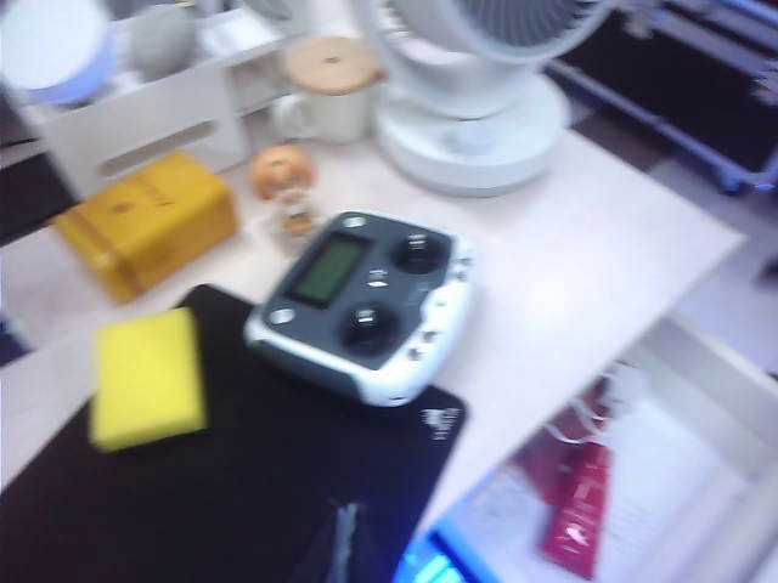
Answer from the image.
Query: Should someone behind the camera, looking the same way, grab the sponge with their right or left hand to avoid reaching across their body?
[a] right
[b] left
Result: [b]
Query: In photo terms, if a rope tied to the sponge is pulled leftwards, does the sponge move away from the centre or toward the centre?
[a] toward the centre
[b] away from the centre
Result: [b]
